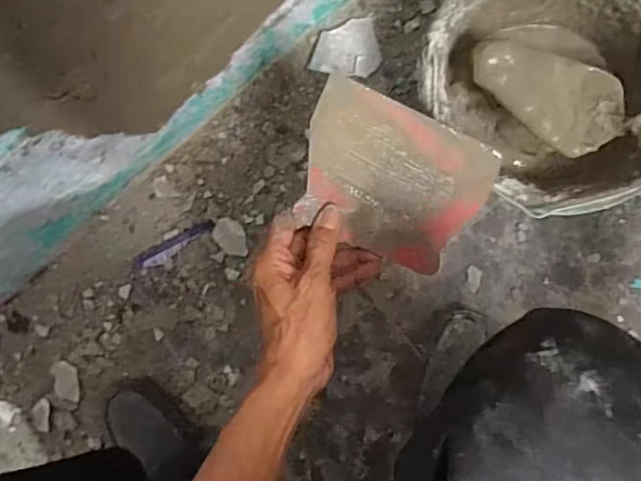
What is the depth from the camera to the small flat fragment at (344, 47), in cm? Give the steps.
Opposite edges: (310, 56), (381, 55)
Actual size parallel to the image plane ≈ 9.6 cm
Apparent size = sqrt((381 - 310)^2 + (56 - 55)^2) = 71 px
Focal length ≈ 560 px
Distance = focal length * actual size / apparent size = 560 * 9.6 / 71 = 75.7 cm
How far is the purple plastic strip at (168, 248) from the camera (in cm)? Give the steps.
Opposite edges: (135, 267), (214, 224)
Actual size parallel to the image plane ≈ 12.0 cm
Apparent size = sqrt((214 - 135)^2 + (267 - 224)^2) = 90 px
Distance = focal length * actual size / apparent size = 560 * 12.0 / 90 = 74.7 cm
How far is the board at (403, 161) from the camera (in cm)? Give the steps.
Opposite edges: (310, 116), (486, 203)
Actual size parallel to the image plane ≈ 17.2 cm
Apparent size = sqrt((486 - 310)^2 + (203 - 116)^2) = 196 px
Distance = focal length * actual size / apparent size = 560 * 17.2 / 196 = 49.1 cm
